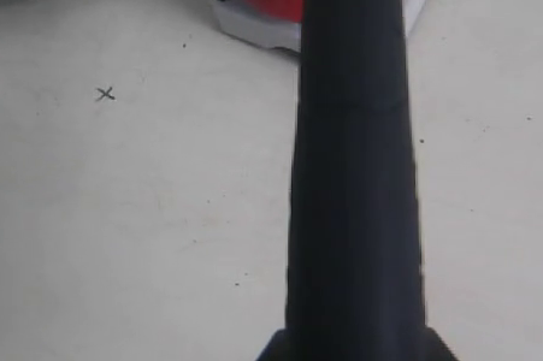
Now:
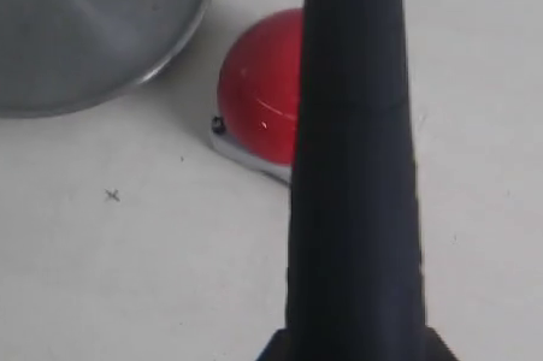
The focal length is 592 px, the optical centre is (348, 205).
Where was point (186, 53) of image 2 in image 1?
out of view
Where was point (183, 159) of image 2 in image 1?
[186, 45]
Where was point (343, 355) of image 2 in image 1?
on the gripper
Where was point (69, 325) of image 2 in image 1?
[58, 246]
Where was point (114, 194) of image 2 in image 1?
[108, 92]
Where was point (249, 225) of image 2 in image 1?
[270, 119]
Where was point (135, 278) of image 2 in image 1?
[134, 188]
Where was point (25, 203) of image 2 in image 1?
[3, 107]
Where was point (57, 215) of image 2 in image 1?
[39, 119]
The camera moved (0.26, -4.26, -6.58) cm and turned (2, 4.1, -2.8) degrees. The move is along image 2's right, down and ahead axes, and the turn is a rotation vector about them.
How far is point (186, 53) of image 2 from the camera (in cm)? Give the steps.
Match in image 1: out of view, so can't triangulate
Depth ~ 35.9 cm
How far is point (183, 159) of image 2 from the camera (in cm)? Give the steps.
Match in image 1: (186, 45)
Lens distortion: small
With the camera's turn undone = (186, 45) rotated by (-2, -4.1, 2.8) degrees = (149, 55)
Disparity in y = 55 - 159 = -104 px
Pixels from centre = 55 - 205 = -150 px
Depth = (focal length * move down - pixels from centre * move ahead) / disparity = (592 * (-4.26) - (-150) * (-6.58)) / (-104) = (-2521.92 - 987) / (-104) = -3508.92 / (-104) = 33.7 cm
